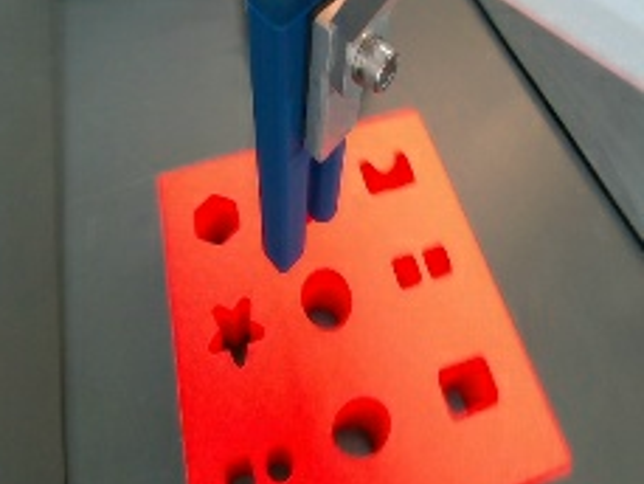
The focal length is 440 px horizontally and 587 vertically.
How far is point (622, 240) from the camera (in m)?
0.393
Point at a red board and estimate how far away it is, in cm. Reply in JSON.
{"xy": [381, 389], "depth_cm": 28.4}
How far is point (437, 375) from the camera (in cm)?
28.9
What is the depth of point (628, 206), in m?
0.399
